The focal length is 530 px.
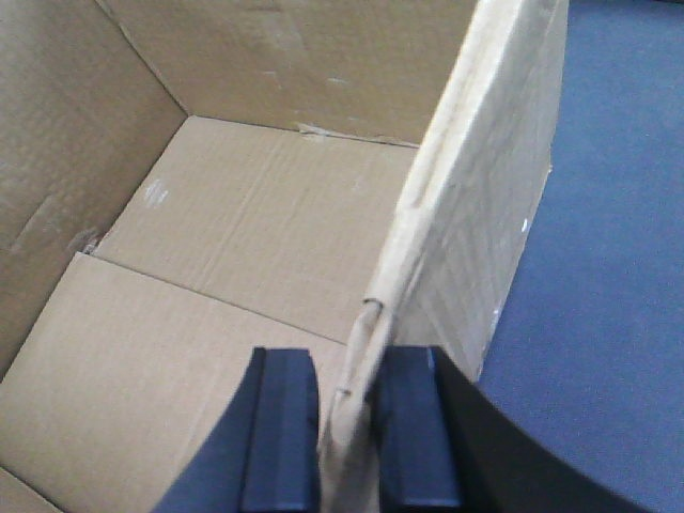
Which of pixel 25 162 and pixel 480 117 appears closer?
pixel 480 117

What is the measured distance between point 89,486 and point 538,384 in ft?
1.110

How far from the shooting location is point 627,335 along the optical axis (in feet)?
1.484

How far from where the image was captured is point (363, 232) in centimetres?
32.7

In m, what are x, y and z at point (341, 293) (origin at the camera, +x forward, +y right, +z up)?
(0.309, 0.001, -0.032)

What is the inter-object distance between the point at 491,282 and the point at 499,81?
0.727ft

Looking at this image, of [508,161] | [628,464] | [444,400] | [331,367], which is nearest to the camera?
[444,400]

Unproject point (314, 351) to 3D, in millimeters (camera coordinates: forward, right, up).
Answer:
(289, -14, -62)

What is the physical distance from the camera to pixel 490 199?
15.6 centimetres

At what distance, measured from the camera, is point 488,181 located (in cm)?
14.3

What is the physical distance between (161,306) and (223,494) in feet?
0.946

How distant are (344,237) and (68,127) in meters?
0.194

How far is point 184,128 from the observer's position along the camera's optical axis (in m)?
0.426

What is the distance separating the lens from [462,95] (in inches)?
4.26

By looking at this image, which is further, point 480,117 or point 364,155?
point 364,155

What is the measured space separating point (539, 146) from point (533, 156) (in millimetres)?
31

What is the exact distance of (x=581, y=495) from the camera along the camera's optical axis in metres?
0.063

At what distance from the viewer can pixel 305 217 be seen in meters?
0.346

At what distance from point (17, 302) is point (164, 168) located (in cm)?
13.7

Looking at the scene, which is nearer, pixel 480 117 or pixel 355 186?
pixel 480 117

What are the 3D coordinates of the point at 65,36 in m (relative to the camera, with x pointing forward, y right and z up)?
(0.327, -0.168, 0.123)

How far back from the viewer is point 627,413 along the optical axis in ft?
1.374

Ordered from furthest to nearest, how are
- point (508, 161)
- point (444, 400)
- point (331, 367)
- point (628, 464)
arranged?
point (628, 464)
point (331, 367)
point (508, 161)
point (444, 400)
